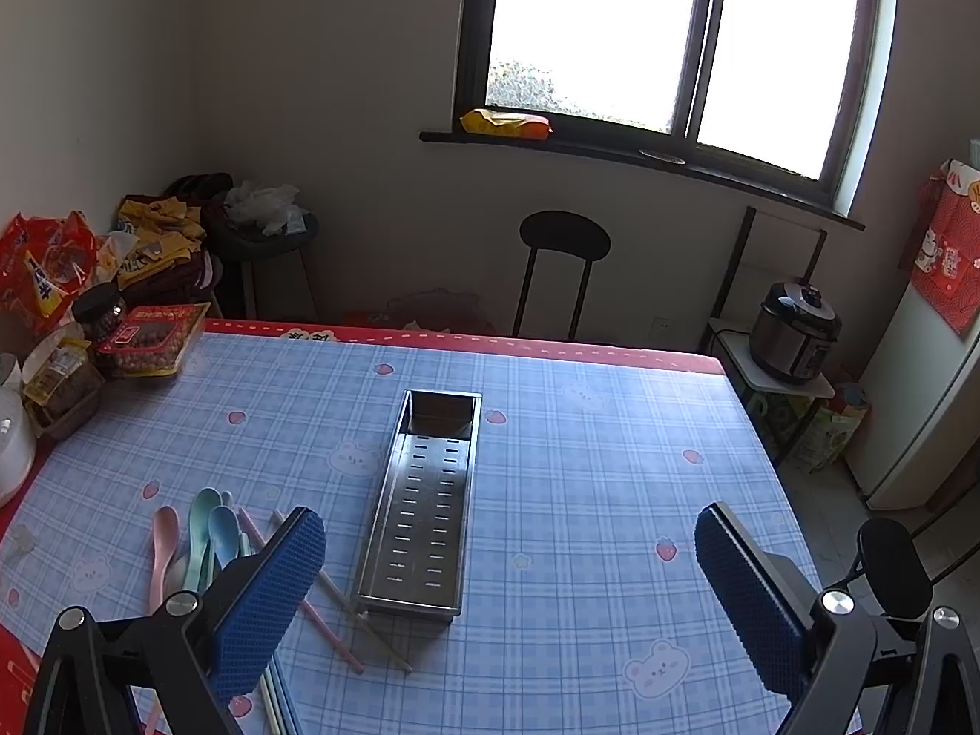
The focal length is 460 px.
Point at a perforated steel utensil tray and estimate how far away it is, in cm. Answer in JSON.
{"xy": [412, 564], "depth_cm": 42.2}
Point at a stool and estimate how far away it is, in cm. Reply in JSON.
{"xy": [568, 233], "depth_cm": 118.1}
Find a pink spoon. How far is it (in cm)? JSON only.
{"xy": [165, 524], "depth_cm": 38.0}
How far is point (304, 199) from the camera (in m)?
1.25
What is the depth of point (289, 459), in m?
0.50
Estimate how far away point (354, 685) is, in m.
0.32
